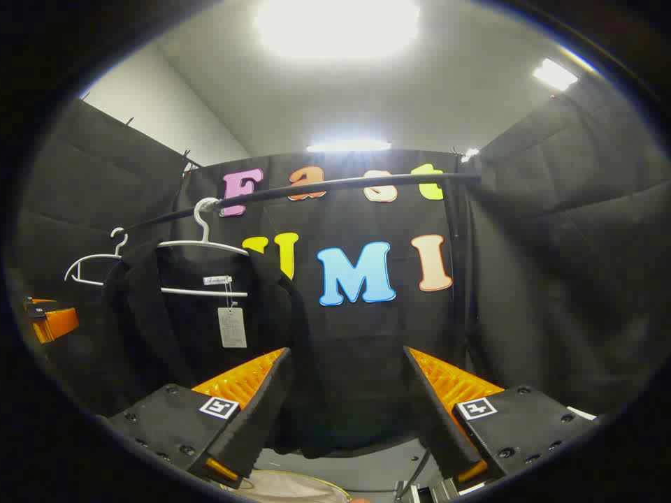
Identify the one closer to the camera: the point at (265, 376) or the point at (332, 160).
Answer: the point at (265, 376)
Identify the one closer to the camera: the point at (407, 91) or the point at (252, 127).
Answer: the point at (407, 91)
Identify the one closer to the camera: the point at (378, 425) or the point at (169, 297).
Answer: the point at (169, 297)
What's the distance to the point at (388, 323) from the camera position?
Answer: about 883 mm
